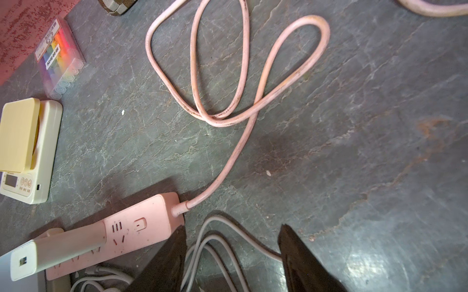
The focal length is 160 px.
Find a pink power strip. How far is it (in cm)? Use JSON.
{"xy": [143, 224], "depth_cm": 17.9}
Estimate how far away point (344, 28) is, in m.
0.156
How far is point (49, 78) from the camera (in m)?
0.315
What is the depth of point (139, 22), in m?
0.263
